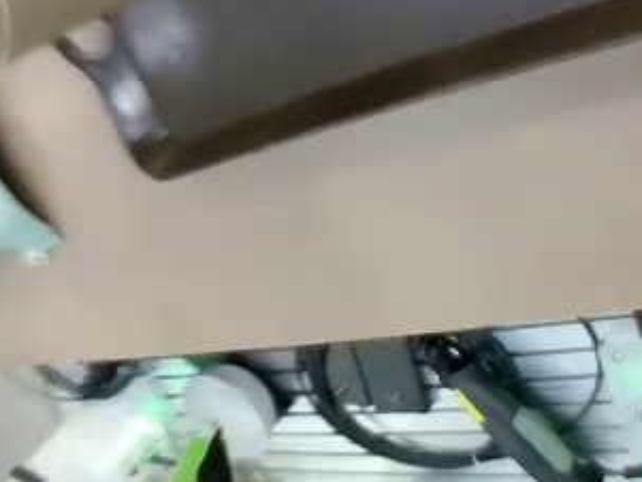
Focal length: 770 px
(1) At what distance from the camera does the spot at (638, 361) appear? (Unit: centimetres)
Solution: Measured from the camera, the spot at (638, 361) is 59.9 cm away.
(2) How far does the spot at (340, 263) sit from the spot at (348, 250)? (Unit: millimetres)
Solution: Measured in 3D, the distance from the spot at (348, 250) to the spot at (340, 263) is 13 mm.
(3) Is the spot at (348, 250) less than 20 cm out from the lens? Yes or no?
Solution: No.
